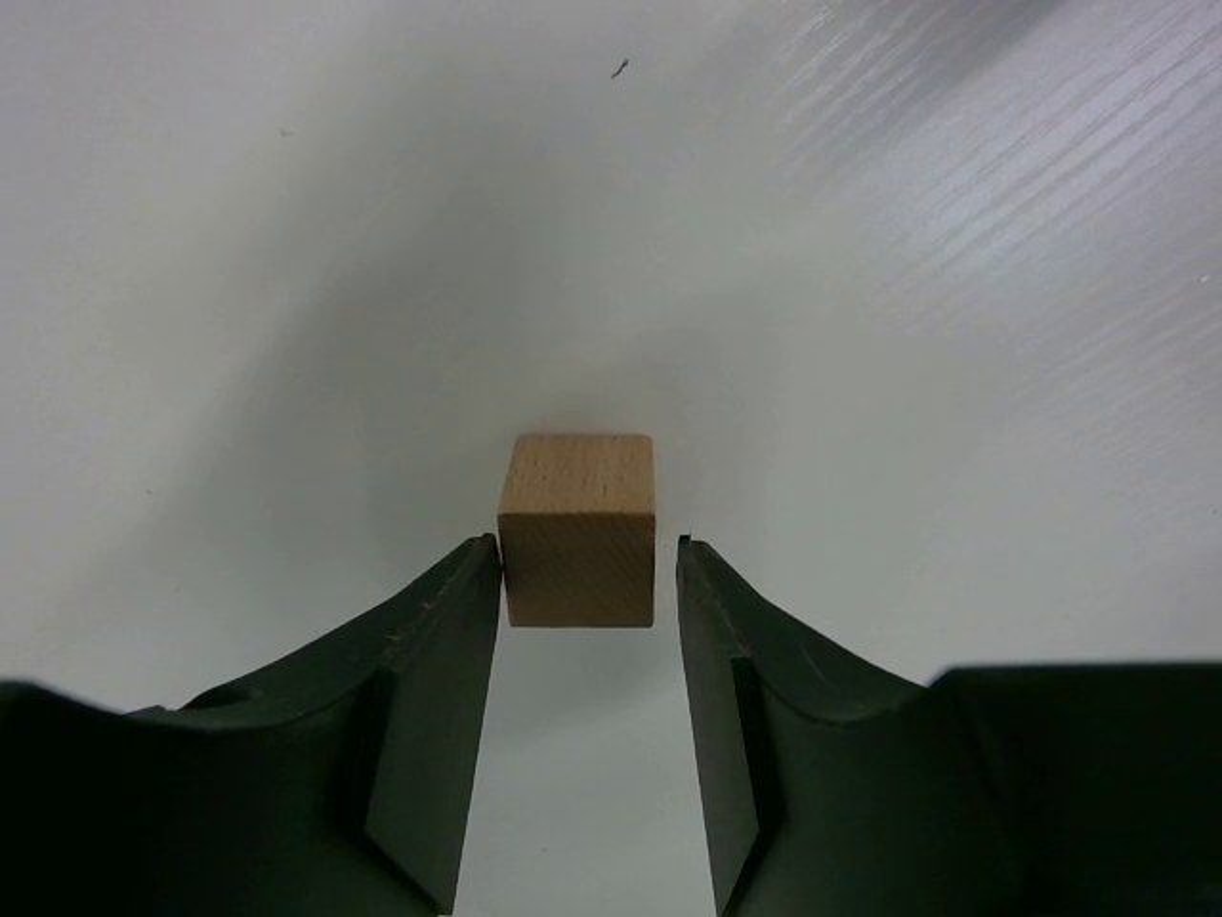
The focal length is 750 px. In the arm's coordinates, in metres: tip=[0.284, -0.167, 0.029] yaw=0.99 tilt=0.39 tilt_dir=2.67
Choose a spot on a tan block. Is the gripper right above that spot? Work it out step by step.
Tan block: at (575, 520)
Spot straight below the gripper: (584, 552)
Offset right in the picture ≈ 0.000 m
Offset up in the picture ≈ 0.012 m
Picture right, in the arm's axes = (cos(yaw), sin(yaw)) = (cos(0.99), sin(0.99)) = (0.549, 0.836)
Picture up, in the arm's axes = (-sin(yaw), cos(yaw)) = (-0.836, 0.549)
Move = offset right · picture right + offset up · picture up = 0.000 · (0.549, 0.836) + 0.012 · (-0.836, 0.549) = (-0.010, 0.007) m
Goal = tip + move = (0.284, -0.167) + (-0.010, 0.007) = (0.274, -0.160) m
Length of the move = √((-0.010)² + 0.007²) = 0.012 m
Lined up (within 0.02 m)? 0.012 < 0.02, so yes
